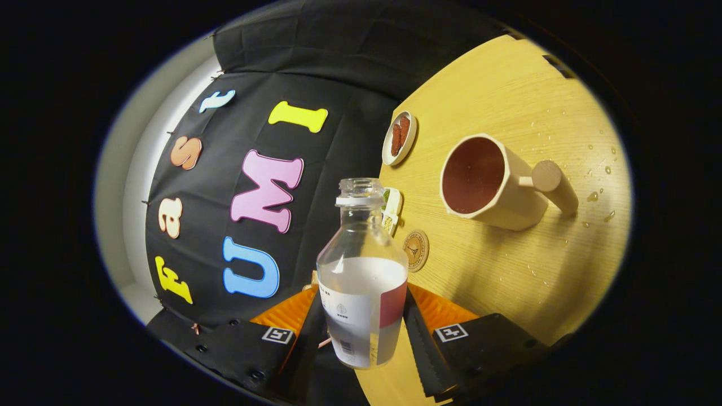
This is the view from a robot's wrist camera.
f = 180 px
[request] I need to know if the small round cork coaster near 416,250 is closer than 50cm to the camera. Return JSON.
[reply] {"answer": true}
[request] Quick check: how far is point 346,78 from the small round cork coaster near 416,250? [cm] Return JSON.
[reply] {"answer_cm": 103.0}
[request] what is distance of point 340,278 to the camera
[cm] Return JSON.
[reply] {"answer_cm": 9.7}
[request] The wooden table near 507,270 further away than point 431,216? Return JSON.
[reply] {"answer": false}
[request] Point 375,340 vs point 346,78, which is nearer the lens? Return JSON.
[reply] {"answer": "point 375,340"}
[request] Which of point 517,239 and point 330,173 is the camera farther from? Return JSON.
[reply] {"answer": "point 330,173"}
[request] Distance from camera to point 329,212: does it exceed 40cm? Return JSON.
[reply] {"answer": true}
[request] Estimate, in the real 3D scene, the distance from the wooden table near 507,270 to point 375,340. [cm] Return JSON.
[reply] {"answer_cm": 16.9}
